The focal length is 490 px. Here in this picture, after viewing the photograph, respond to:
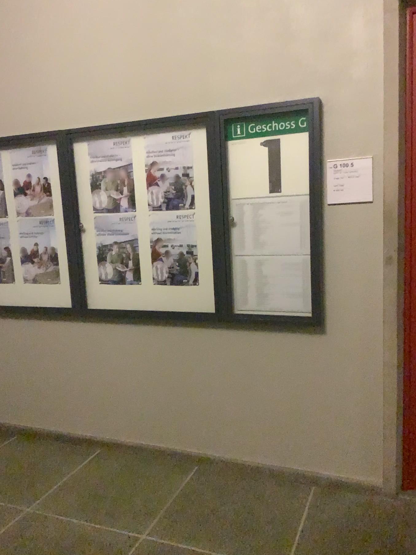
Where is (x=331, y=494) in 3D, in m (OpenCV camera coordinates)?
(0.63, 1.11, 2.51)

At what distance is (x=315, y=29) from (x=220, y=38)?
49cm

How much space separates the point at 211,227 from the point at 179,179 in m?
0.35

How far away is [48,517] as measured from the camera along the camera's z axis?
2.45 m

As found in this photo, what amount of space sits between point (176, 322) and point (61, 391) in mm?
1027

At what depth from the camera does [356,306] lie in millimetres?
2449

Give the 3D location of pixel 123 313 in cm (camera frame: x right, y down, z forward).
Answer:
(-51, 22, 298)

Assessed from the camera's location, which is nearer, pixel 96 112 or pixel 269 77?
pixel 269 77

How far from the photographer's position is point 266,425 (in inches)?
108

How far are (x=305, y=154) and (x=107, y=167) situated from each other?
1.17 m

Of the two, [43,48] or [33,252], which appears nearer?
[43,48]

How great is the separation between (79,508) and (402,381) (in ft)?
5.70

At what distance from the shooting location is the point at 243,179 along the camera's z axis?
101 inches

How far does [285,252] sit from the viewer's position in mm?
2553

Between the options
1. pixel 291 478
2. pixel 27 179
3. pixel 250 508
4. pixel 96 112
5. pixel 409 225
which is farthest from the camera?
pixel 27 179

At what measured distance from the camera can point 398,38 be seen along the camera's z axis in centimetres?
223

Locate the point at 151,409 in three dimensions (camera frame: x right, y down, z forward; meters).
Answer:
(-0.35, 0.81, 3.03)

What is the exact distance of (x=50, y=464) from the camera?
2949mm

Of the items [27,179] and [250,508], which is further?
[27,179]

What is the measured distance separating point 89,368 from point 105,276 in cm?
63

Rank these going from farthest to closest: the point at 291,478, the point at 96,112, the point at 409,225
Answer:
the point at 96,112 → the point at 291,478 → the point at 409,225

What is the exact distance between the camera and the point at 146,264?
2882 mm

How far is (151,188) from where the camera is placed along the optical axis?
2.79 m
